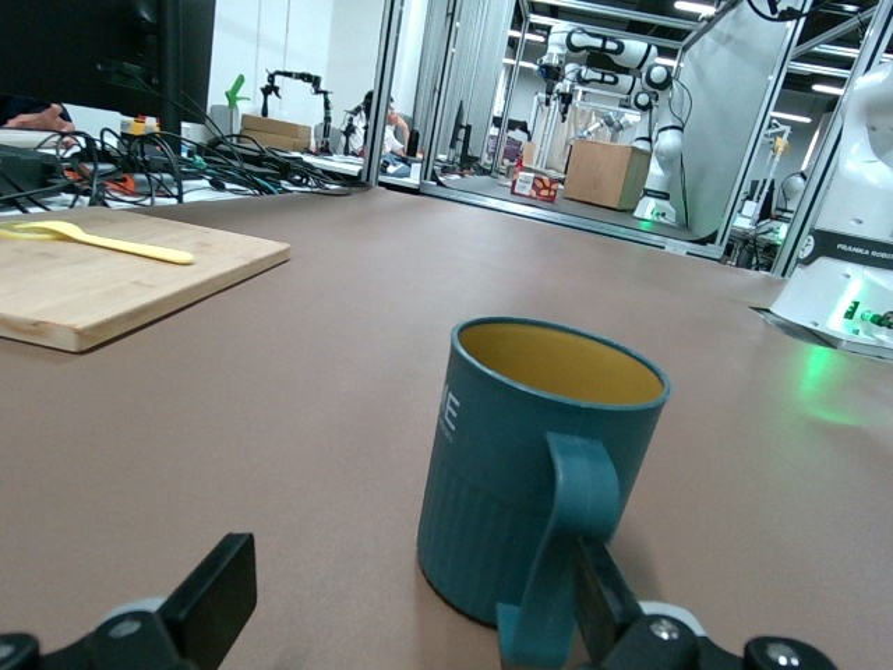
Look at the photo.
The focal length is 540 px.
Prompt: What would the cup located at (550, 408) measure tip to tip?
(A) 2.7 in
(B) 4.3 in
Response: (B)

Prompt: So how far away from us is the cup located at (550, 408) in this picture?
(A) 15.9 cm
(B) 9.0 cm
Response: (A)

